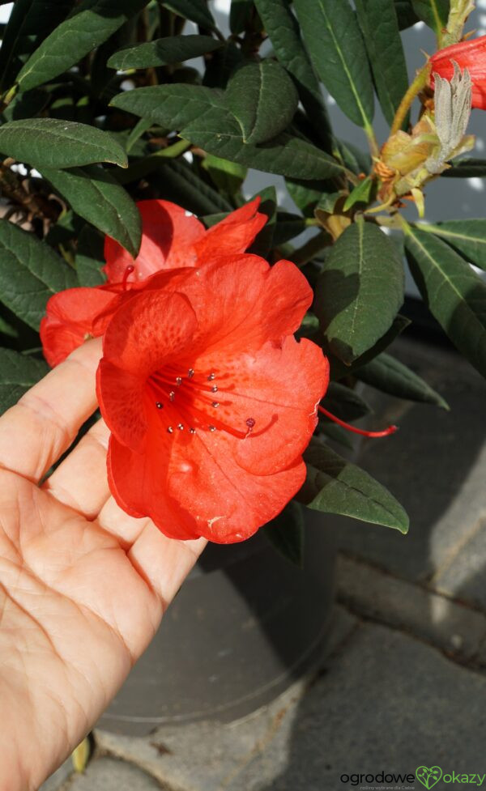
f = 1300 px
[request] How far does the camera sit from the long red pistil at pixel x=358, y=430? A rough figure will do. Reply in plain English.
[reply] I'd estimate 16 in.
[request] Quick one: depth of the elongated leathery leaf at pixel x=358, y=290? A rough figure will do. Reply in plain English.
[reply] About 15 in from the camera.
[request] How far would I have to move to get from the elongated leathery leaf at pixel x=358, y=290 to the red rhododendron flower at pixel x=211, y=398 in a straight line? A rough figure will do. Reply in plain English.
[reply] About 2 in apart.
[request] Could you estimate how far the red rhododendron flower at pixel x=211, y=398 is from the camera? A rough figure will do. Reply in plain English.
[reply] Roughly 16 in.
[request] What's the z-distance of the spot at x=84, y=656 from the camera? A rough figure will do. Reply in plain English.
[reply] About 16 in.
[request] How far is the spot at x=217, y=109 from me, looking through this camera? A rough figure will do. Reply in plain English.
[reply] 15 in, roughly.
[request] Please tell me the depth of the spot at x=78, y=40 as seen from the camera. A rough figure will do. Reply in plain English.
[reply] That's 15 in.
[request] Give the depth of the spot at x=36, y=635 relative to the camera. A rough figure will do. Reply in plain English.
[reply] 16 in from the camera.
